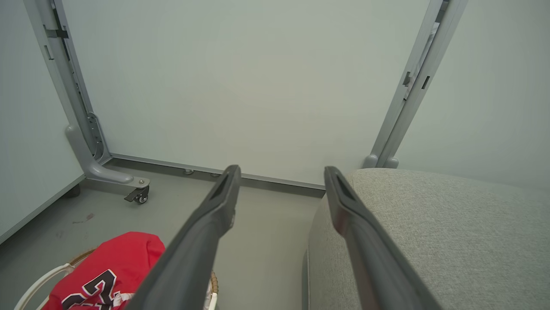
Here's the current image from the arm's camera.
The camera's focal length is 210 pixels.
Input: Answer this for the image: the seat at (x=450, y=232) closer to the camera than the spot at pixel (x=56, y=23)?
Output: Yes
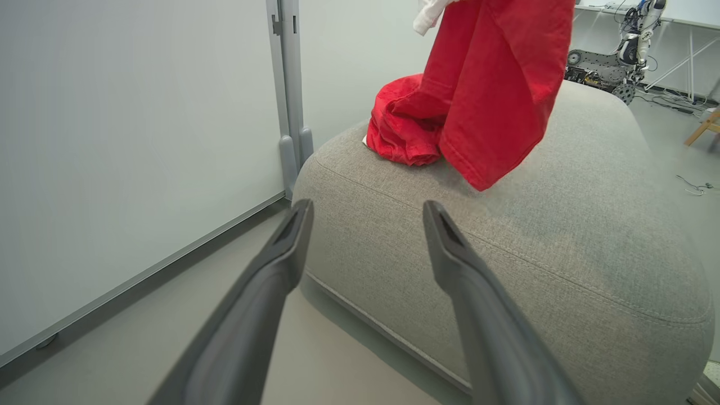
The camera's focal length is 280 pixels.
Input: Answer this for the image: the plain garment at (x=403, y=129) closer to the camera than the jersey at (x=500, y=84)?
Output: No
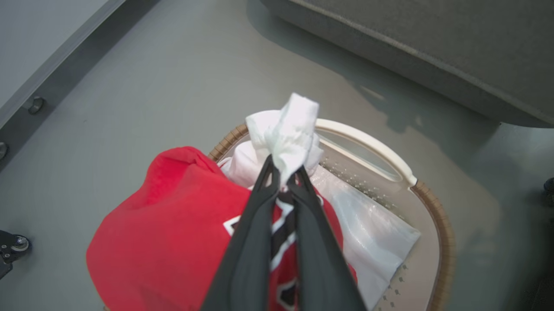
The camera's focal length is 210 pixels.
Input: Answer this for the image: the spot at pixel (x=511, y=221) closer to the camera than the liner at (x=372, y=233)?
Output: No
